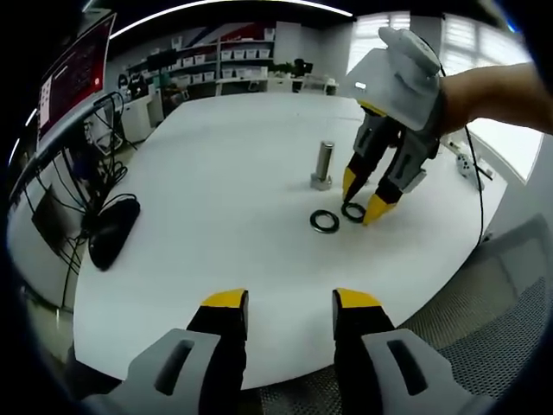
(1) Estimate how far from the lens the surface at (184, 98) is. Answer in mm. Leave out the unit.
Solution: 3094
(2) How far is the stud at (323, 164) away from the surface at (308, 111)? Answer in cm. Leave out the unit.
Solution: 47.9
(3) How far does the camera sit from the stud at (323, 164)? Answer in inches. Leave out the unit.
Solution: 9.3
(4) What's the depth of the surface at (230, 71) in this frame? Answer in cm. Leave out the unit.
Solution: 359.9
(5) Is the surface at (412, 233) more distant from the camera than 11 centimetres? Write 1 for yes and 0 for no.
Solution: 1
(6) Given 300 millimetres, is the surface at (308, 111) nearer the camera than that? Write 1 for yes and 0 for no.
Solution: 0
